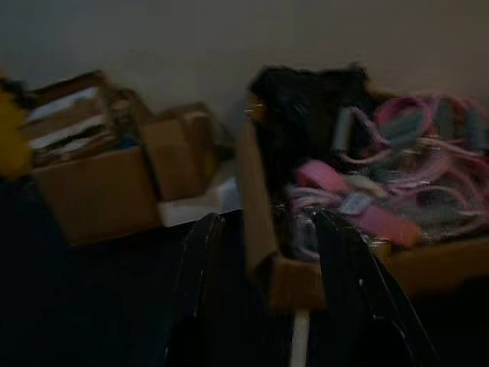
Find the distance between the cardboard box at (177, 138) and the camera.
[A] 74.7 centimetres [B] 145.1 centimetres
A
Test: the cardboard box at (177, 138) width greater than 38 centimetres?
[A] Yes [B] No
B
